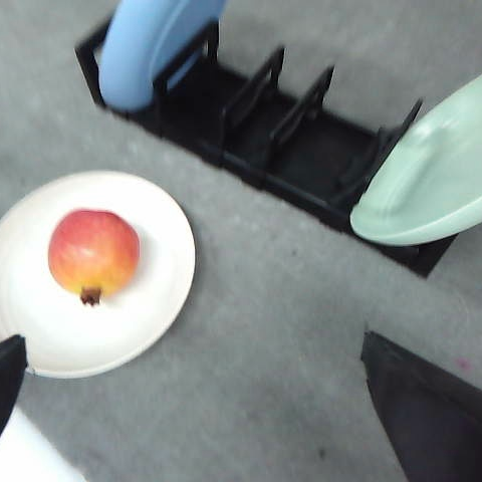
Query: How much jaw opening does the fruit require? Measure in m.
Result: Approximately 0.078 metres.
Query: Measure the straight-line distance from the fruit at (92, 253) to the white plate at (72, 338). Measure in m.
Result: Approximately 0.082 metres.
